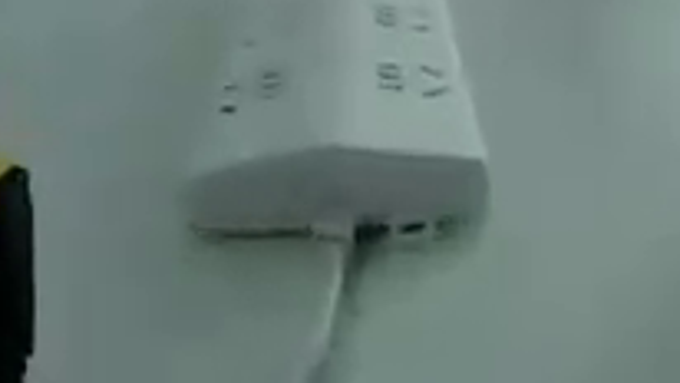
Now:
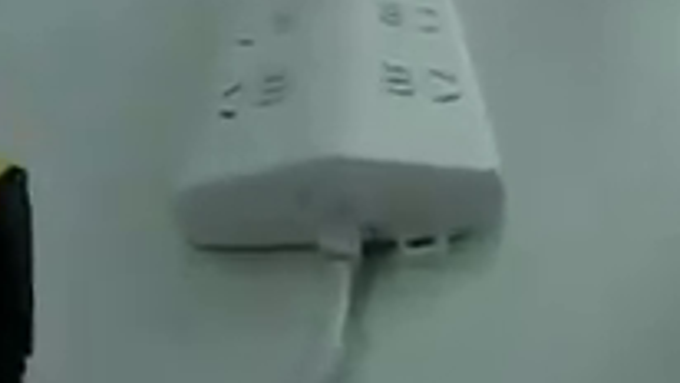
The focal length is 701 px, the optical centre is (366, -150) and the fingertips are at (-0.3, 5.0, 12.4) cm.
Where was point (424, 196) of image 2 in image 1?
[414, 184]
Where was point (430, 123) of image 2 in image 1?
[420, 116]
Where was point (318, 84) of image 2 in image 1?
[315, 80]
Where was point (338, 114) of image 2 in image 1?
[334, 108]
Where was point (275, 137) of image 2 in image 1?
[274, 129]
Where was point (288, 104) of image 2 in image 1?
[286, 98]
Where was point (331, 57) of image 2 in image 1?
[328, 56]
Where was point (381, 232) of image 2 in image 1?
[373, 219]
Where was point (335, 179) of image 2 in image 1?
[330, 169]
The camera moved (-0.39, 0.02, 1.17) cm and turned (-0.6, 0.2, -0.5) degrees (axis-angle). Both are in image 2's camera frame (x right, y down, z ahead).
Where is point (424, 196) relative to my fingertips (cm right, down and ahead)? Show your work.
Match in image 1: (414, 184)
Lens distortion: large, but it has little effect on this depth
With the camera's turn undone = (414, 184) rotated by (0.6, -0.2, 0.5) degrees = (408, 175)
Parallax in y = 175 − 196 = -21 px
Pixels from centre = 175 − (-150) = 325 px
Depth = (focal length × move down − pixels from centre × move ahead) / parallax = (701 × 0.02 − 325 × 1.17) / (-21) = (14.02 − 380.25) / (-21) = -366.23 / (-21) = 17.4 cm
Right of the camera ≈ 1.6 cm
Down from the camera ≈ 9.4 cm
From the fingertips = (right, down, depth) − fingertips = (1.6, 9.4, 17.4) − (-0.3, 5.0, 12.4) = (1.9, 4.4, 5.0) cm
If I closed now, would that point be between the fingertips? no
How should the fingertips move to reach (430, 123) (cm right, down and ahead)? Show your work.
Match in image 1: (420, 116)
Lens distortion: too large to triangulate
Depth by eye ≈ 19.7 cm
Right of the camera ≈ 1.9 cm
Down from the camera ≈ 8.1 cm
From the fingertips = (right, down, depth) − fingertips = (1.9, 8.1, 19.7) − (-0.3, 5.0, 12.4) = (2.2, 3.1, 7.3) cm
If I closed now, would that point be between the fingertips? no
